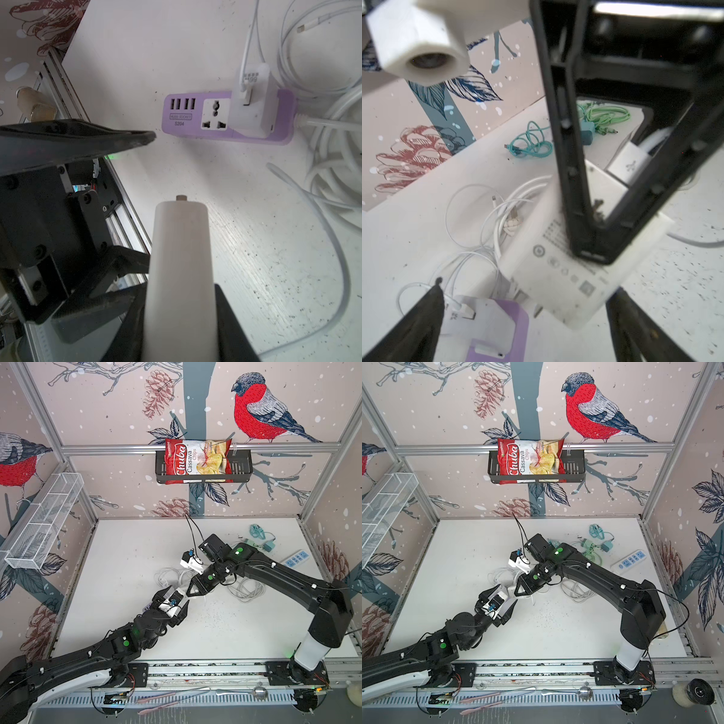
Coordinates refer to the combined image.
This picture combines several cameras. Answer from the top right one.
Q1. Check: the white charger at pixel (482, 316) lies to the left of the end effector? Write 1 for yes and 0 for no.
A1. 1

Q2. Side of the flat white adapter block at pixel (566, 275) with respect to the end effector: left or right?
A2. right

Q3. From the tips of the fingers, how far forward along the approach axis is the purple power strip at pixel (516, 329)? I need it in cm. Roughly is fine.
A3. 6

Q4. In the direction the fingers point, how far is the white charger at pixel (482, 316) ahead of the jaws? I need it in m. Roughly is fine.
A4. 0.05

